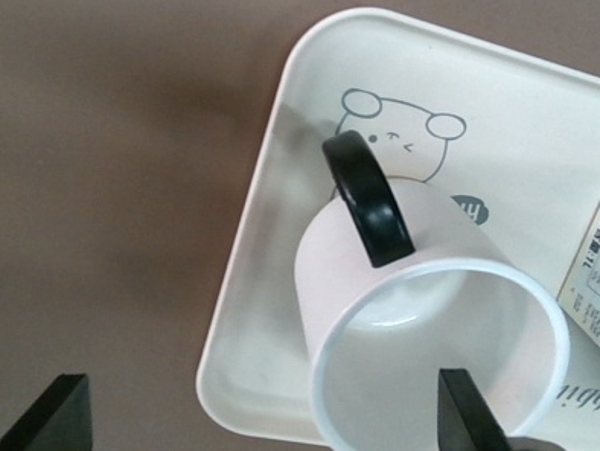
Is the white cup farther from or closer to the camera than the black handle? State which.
farther

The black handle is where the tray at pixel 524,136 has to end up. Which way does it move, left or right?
left

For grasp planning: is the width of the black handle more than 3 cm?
no

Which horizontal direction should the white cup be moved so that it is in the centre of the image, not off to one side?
left

